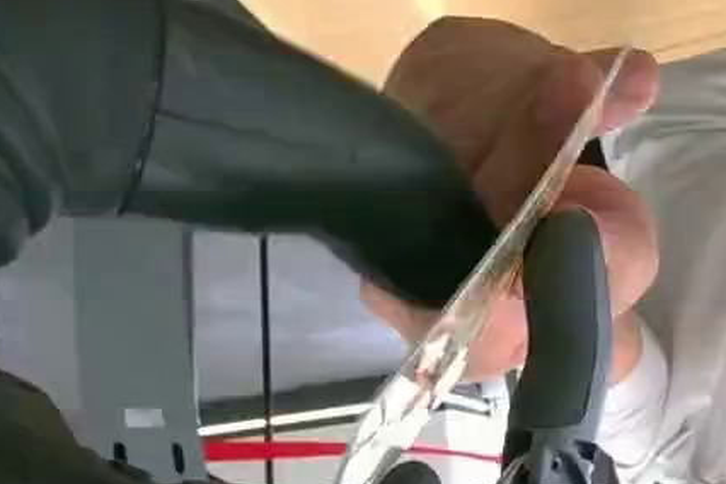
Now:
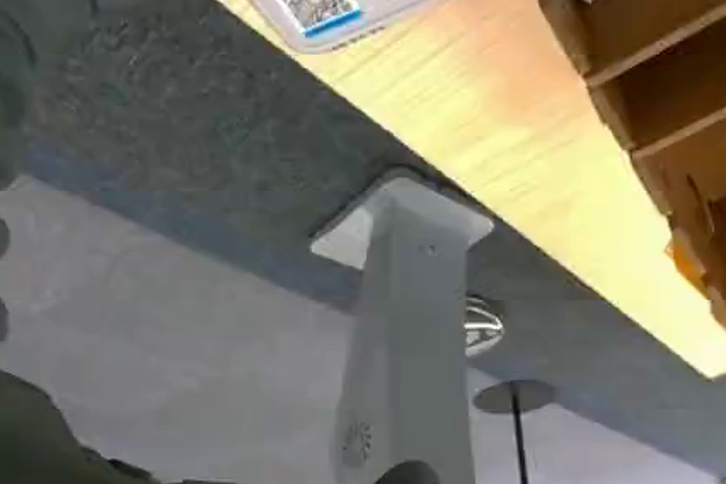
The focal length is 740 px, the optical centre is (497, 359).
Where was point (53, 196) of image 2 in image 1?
out of view
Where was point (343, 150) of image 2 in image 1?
out of view
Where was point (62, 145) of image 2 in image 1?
out of view
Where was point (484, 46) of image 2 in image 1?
out of view
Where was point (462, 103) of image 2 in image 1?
out of view
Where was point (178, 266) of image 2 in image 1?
out of view
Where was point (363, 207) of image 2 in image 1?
out of view
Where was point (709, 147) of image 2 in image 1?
out of view
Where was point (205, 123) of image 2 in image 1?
out of view
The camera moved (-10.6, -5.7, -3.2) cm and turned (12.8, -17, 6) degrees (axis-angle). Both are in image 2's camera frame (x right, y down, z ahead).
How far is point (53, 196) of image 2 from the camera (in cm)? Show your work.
Match in image 1: out of view, so can't triangulate
Estimated depth ≈ 147.5 cm
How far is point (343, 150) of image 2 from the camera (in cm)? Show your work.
Match in image 1: out of view, so can't triangulate
Estimated depth ≈ 143.9 cm
